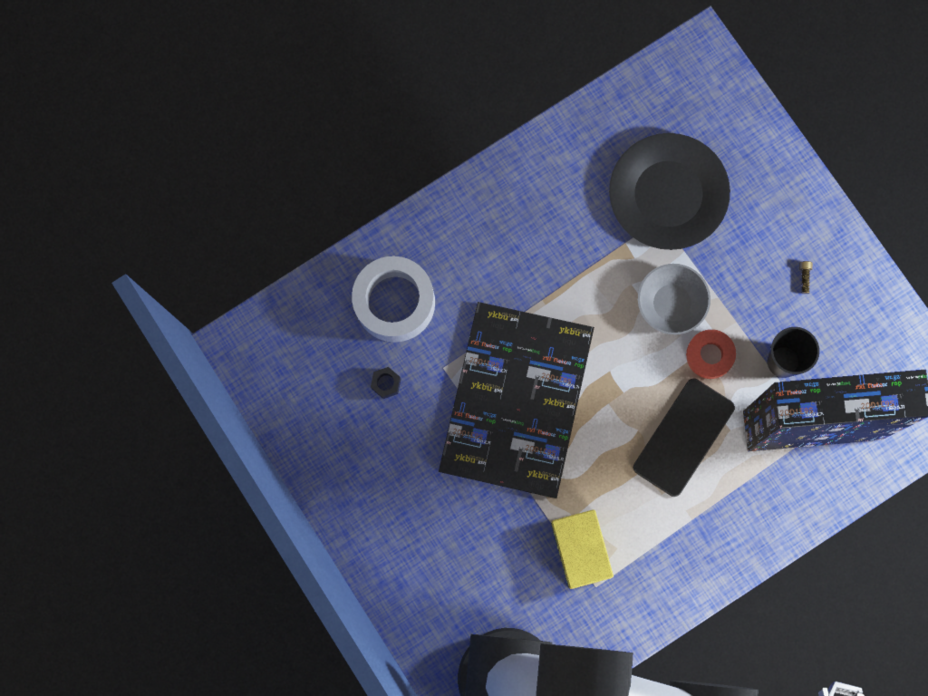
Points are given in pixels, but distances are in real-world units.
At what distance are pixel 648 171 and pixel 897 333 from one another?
0.424 metres

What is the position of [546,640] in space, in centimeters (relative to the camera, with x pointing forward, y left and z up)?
(221.5, -11.5, -40.5)

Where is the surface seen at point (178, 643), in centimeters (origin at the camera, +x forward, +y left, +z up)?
(293.3, 52.5, -54.3)

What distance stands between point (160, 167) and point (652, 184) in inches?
45.67

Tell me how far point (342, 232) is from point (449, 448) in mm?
903

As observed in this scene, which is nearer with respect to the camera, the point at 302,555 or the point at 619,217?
the point at 302,555

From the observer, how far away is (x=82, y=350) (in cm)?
303.1

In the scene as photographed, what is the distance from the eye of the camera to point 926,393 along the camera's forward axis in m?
1.974

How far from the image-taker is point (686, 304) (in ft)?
7.490

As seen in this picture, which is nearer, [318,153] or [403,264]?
[403,264]

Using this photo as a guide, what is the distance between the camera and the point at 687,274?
2273mm

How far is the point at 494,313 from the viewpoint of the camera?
2284 millimetres

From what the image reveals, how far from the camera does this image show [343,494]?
2.258 meters

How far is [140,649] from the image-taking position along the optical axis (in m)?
2.933

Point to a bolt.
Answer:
(806,275)

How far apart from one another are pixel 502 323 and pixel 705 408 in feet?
1.022

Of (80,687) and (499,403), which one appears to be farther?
(80,687)

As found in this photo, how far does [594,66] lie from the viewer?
309.2 centimetres
